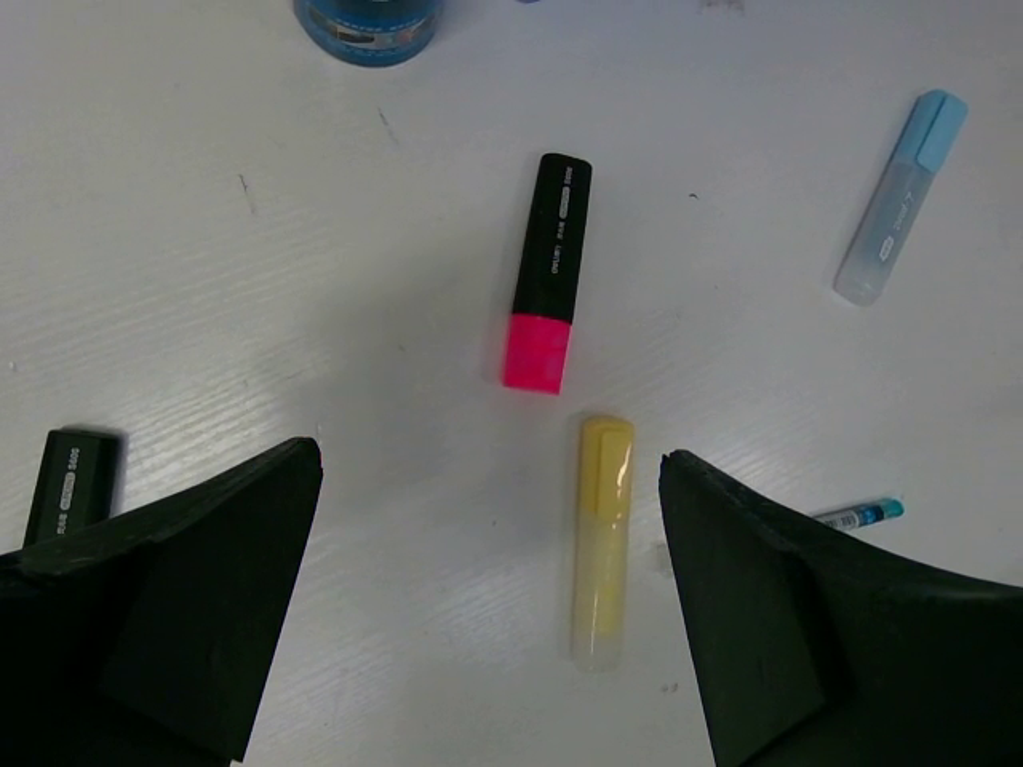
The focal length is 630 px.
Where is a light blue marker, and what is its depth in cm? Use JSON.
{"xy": [929, 135], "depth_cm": 31.6}
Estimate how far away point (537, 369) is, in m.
0.274
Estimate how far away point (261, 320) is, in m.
0.257
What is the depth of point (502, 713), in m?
0.291
